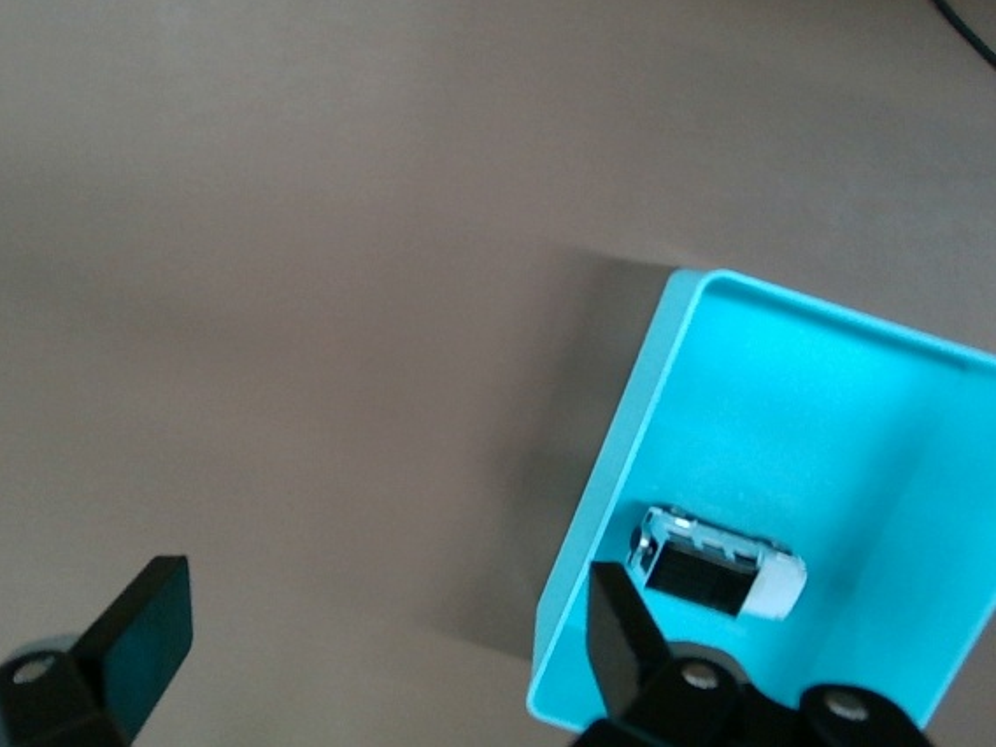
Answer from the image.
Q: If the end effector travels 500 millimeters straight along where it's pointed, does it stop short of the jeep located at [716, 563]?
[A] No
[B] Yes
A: [A] No
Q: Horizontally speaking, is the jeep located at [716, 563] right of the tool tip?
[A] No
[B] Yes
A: [B] Yes
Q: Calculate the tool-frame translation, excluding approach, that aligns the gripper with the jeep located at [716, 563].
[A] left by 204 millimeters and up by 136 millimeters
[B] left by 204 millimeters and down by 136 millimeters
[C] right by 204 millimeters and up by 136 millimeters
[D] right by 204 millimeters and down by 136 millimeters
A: [D] right by 204 millimeters and down by 136 millimeters
